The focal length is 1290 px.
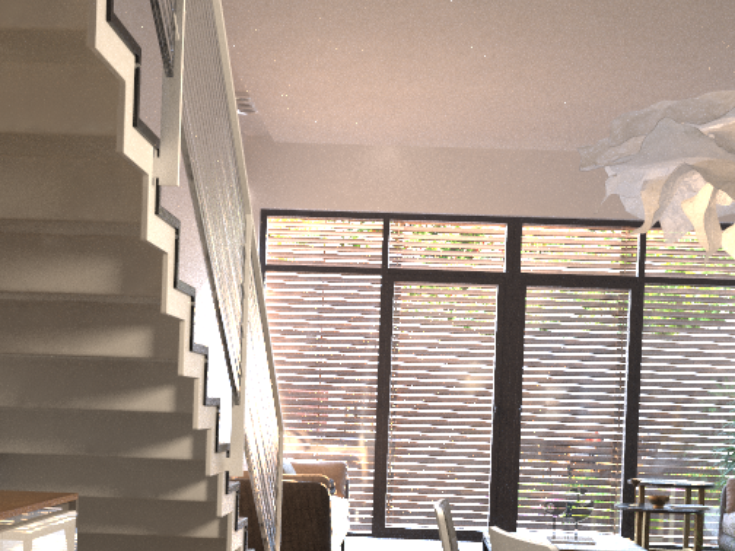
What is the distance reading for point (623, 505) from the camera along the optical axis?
34.3ft

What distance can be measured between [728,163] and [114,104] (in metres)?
1.45

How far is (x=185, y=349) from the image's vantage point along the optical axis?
399cm

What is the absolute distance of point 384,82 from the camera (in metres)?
9.15

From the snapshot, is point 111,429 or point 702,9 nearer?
point 111,429

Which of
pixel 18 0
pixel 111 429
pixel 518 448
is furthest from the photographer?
pixel 518 448

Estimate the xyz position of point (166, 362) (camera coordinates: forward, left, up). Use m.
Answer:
(4.31, 0.67, -0.29)

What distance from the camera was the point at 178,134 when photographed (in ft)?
11.4

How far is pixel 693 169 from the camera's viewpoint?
2.99 m

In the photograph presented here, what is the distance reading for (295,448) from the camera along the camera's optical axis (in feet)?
38.0

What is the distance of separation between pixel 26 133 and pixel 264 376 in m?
2.54

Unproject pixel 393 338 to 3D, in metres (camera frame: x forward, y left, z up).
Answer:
(11.66, -0.23, -0.57)

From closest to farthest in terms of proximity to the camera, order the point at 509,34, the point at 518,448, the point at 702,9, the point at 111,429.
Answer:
1. the point at 111,429
2. the point at 702,9
3. the point at 509,34
4. the point at 518,448

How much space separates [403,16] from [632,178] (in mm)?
4477

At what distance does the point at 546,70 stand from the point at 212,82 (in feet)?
16.3

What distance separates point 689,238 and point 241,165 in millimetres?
7686

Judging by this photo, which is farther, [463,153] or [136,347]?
[463,153]

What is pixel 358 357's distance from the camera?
1165 cm

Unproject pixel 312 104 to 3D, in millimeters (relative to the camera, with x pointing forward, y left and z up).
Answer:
(9888, 409, 1268)

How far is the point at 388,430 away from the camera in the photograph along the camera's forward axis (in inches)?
452

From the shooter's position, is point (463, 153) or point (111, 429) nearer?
point (111, 429)

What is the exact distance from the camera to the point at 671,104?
3.03 m

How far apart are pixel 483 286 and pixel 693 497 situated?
267 centimetres
